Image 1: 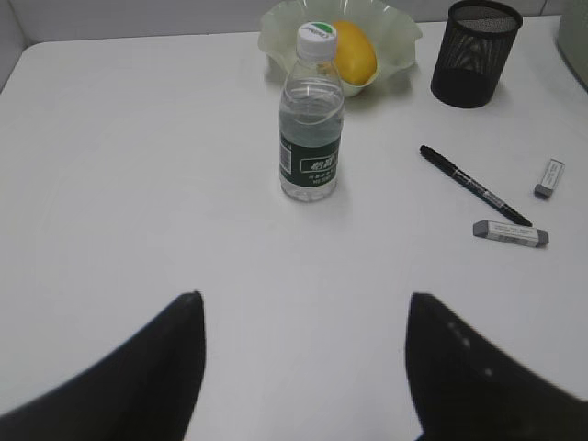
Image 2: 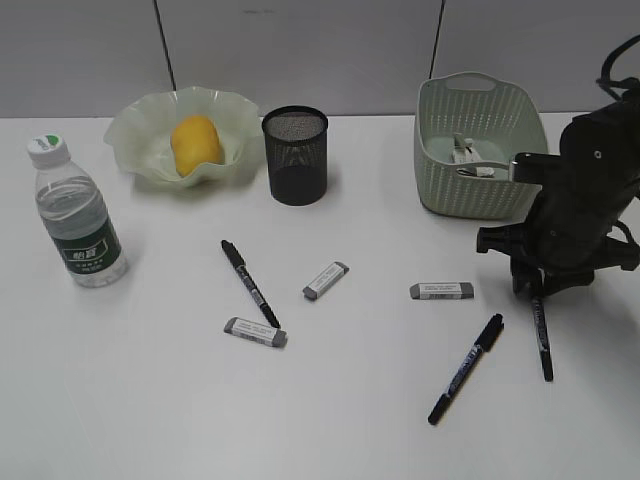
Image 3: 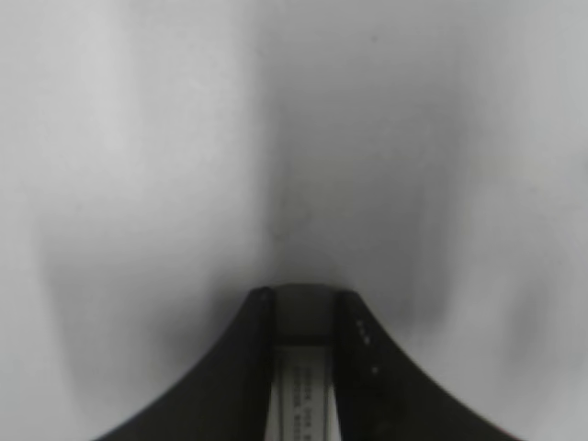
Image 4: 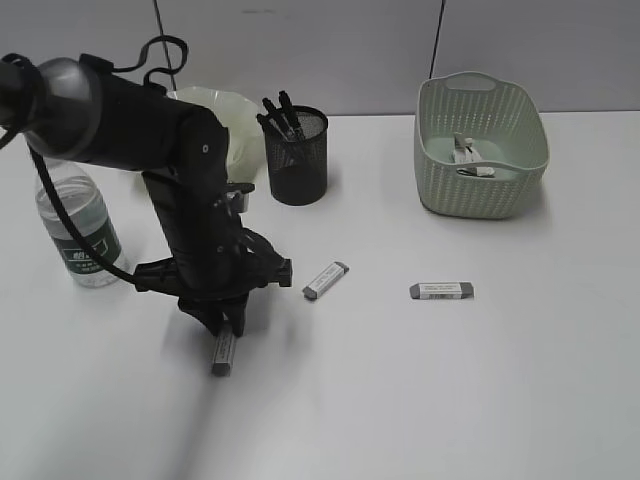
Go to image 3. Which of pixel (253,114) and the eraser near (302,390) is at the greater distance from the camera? eraser near (302,390)
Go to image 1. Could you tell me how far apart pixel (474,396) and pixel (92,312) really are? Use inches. 14
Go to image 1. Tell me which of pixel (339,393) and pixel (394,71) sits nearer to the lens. pixel (339,393)
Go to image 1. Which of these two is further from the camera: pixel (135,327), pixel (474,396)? pixel (135,327)
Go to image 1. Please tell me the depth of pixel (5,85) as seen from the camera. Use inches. 23
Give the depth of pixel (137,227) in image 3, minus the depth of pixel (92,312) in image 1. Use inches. -11
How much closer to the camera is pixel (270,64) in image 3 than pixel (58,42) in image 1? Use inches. 22
